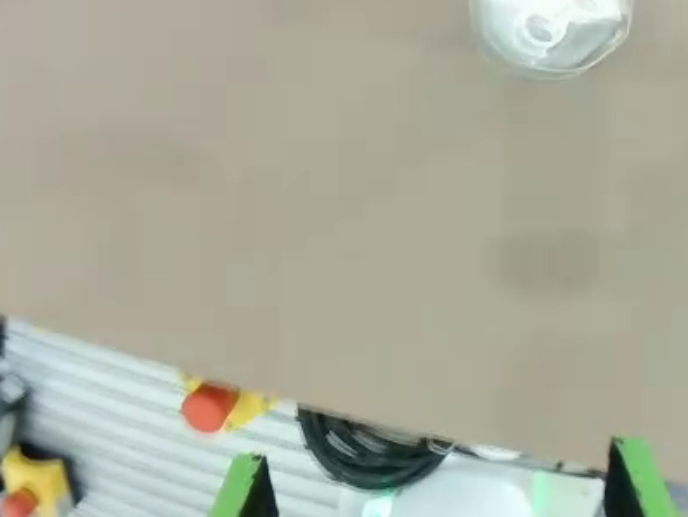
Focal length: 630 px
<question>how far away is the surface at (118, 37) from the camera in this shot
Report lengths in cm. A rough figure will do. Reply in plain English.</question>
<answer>The surface at (118, 37) sits about 40 cm away.</answer>
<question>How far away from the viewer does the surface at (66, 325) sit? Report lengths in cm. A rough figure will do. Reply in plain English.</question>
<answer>About 50 cm from the camera.</answer>
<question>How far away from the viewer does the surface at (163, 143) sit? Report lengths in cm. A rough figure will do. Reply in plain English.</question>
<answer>I'd estimate 41 cm.</answer>
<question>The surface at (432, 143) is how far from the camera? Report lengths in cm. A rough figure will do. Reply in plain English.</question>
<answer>It's about 35 cm away.</answer>
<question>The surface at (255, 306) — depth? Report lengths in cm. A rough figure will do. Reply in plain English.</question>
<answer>I'd estimate 42 cm.</answer>
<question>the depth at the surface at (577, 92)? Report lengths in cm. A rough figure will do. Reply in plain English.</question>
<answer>Roughly 31 cm.</answer>
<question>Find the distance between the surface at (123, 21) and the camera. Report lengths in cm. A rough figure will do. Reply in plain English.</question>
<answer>Estimated at 39 cm.</answer>
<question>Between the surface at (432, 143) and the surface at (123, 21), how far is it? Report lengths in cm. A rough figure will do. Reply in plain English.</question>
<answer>It comes to 23 cm.</answer>
